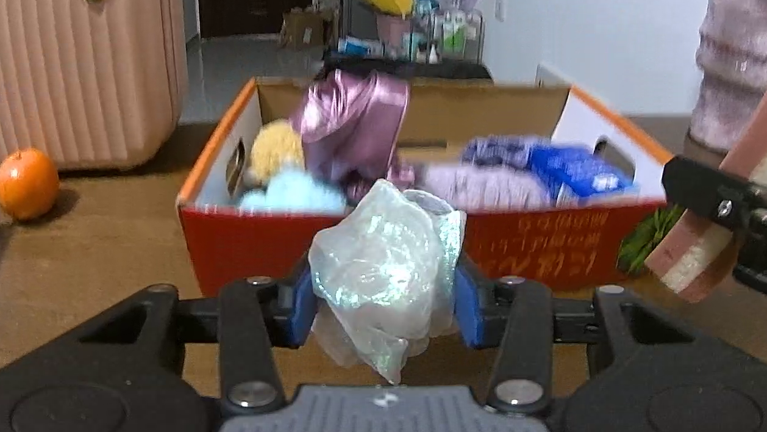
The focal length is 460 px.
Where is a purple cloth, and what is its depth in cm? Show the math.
Location: (347, 122)
Edges: (301, 137), (399, 132)
Size in pixels = √((399 − 301)² + (137 − 132)²) = 98 px
True size ≈ 5.8 cm
Depth = focal length × true size ÷ size in pixels = 460 × 5.8 ÷ 98 = 27.2 cm
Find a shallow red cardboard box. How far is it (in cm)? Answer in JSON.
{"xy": [567, 248], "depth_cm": 25.1}
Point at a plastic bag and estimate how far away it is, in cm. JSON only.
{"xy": [385, 265], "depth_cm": 12.9}
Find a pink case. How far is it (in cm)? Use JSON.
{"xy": [49, 33], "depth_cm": 30.5}
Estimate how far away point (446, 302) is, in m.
0.127
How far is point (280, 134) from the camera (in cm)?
35.1
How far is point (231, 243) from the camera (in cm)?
22.8
